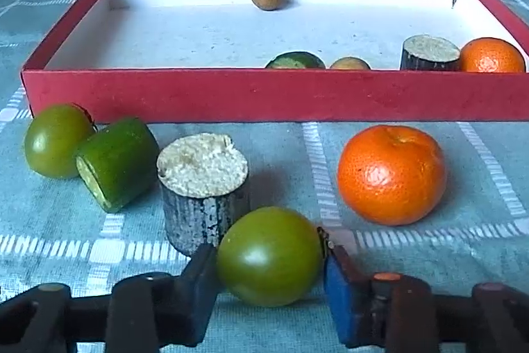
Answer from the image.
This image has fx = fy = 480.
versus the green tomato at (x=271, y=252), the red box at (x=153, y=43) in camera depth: farther
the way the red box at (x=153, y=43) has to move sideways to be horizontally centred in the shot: right.
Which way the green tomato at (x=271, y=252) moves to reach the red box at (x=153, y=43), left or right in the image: left.
